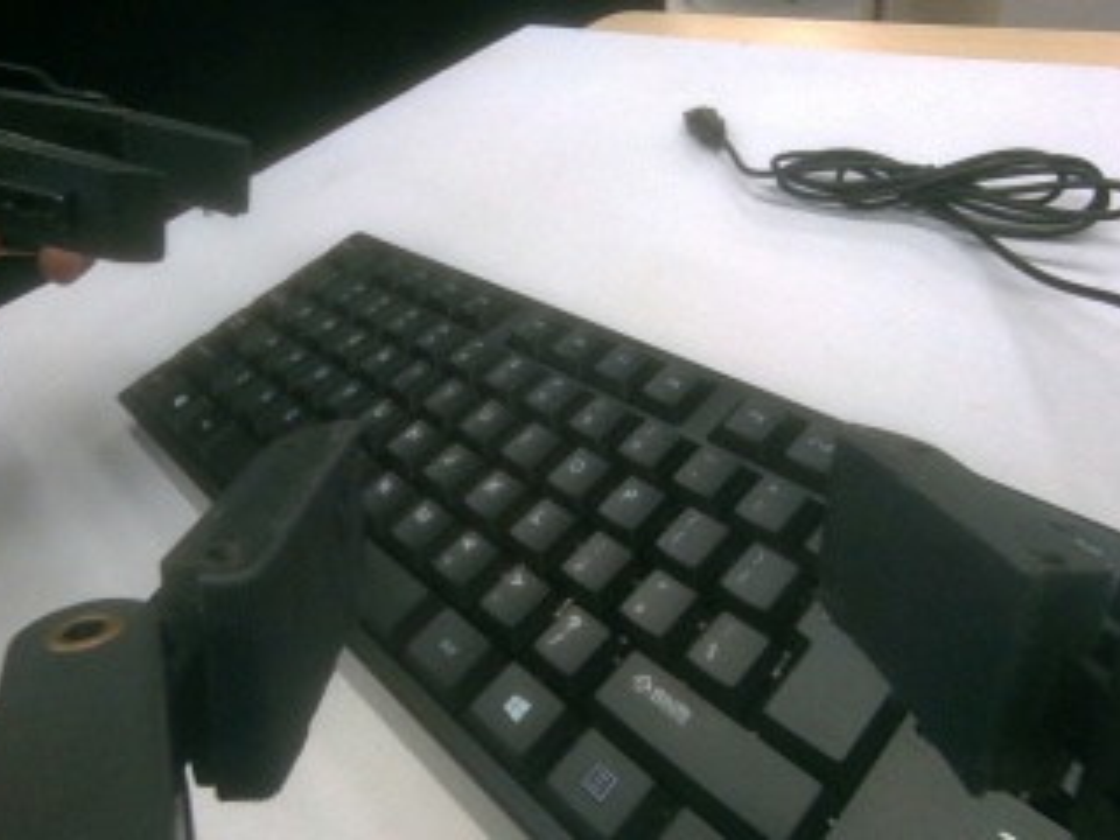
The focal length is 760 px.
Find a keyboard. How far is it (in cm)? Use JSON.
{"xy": [600, 638], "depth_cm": 17.0}
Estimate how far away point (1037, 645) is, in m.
0.06
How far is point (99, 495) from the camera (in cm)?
28.2
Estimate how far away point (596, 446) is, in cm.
21.4
